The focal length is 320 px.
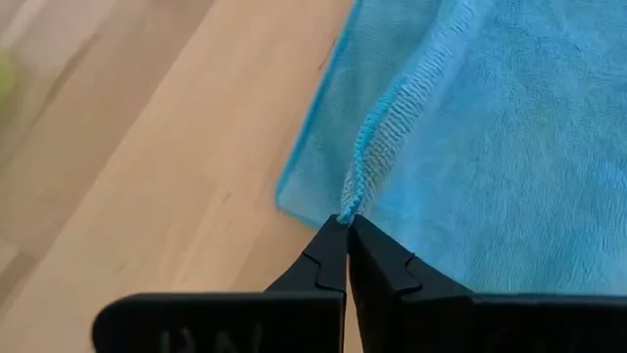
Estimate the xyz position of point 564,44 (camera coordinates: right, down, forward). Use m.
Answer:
(0.142, -0.077, 0.179)

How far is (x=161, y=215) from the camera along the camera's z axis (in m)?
0.170

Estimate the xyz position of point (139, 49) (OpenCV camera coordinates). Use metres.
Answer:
(-0.102, -0.075, 0.181)

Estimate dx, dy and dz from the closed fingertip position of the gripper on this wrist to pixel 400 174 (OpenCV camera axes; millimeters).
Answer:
(35, -22, 61)

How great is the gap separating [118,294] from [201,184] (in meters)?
0.072

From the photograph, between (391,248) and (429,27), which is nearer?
(391,248)

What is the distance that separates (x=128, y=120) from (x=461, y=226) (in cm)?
19.2

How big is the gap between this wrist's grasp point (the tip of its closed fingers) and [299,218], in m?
0.065

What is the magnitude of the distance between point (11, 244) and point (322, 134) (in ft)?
0.580

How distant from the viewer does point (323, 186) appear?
0.568 feet

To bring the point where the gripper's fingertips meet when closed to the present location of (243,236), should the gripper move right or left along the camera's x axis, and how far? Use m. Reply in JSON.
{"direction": "left", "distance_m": 0.049}

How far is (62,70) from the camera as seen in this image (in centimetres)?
17.9

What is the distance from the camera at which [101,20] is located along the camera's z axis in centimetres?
18.3

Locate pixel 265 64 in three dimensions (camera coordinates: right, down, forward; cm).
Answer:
(-2.9, -6.6, 18.1)

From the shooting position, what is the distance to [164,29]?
18.3 centimetres

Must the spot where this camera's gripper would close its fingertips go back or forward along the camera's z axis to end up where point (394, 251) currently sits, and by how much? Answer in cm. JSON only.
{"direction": "back", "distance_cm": 3.1}

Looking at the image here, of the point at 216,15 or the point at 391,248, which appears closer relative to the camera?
the point at 391,248

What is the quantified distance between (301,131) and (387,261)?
11.6 centimetres

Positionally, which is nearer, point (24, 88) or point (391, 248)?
point (391, 248)

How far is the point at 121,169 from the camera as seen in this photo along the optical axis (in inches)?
6.81

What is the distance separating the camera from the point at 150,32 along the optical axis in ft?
0.598

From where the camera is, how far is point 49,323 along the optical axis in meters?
0.163

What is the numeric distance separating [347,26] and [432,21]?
0.158ft

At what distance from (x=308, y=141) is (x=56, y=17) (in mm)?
164

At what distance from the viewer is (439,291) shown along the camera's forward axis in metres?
0.060
